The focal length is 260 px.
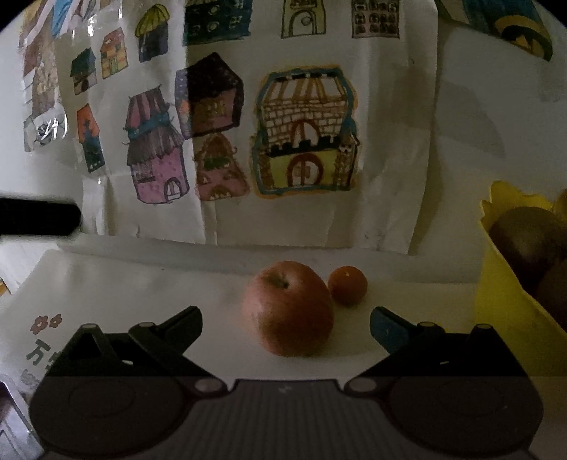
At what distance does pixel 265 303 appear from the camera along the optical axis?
0.164 meters

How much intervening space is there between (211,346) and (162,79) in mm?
226

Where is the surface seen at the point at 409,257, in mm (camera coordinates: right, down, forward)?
(117, 10, 227)

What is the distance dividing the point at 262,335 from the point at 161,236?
6.31 inches

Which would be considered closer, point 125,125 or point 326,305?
point 326,305

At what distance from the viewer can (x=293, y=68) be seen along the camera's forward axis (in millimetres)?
158

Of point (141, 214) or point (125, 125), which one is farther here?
point (141, 214)

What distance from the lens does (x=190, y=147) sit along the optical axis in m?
0.198

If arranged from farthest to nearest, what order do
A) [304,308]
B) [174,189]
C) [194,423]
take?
[174,189]
[304,308]
[194,423]

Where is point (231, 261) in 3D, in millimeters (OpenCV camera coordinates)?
(-54, 15, 255)

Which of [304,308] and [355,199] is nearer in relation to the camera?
[304,308]

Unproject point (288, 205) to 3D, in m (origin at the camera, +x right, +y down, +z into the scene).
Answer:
(0.003, -0.034, 0.215)

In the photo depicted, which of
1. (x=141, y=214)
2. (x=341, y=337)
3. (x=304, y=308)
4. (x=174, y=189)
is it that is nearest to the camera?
(x=304, y=308)

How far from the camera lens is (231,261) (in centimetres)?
25.5

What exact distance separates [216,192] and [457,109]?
0.695 feet

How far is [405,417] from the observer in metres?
0.042

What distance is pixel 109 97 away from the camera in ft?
0.609

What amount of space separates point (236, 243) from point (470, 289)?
0.231 metres

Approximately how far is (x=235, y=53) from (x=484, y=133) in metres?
0.207

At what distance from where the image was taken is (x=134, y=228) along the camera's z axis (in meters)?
0.254

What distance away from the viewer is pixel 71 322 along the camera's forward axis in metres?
0.203

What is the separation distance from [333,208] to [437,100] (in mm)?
125

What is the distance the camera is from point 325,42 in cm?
14.3
